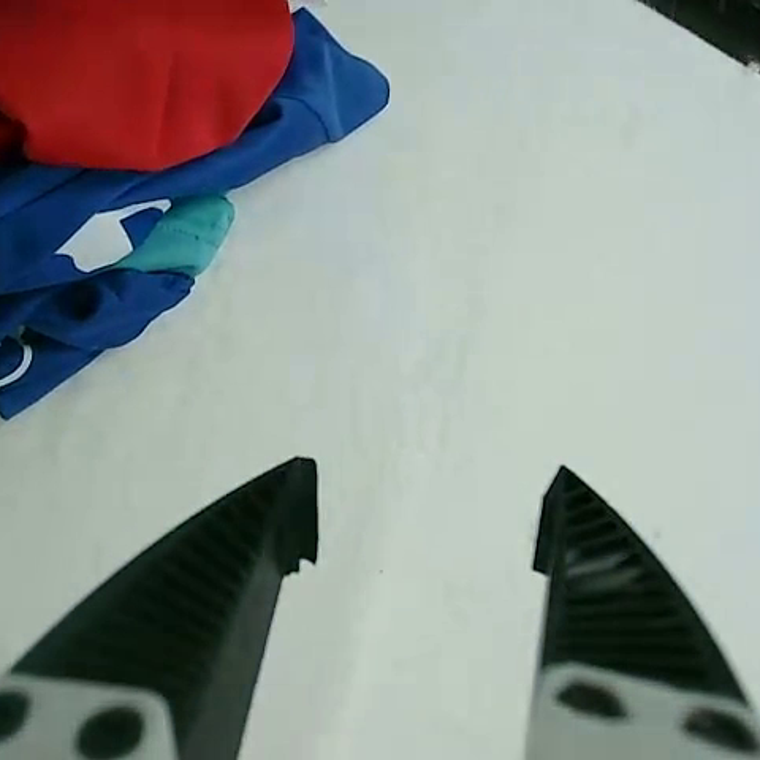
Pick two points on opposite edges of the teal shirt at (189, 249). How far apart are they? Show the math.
Physical size ≈ 2.5 cm
Endpoints: (158, 221), (207, 266)
Apparent size = √((207 - 158)² + (266 - 221)²) = 67 px
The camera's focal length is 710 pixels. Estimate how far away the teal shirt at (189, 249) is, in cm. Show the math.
Depth = focal length × physical size / apparent size = 710 × 2.5 / 67 = 26.5 cm
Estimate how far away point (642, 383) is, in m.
0.360
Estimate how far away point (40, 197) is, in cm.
21.6
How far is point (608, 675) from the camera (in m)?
0.082
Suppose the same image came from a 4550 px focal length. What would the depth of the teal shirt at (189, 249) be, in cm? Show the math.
Depth = focal length × physical size / apparent size = 4550 × 2.5 / 67 = 169.8 cm
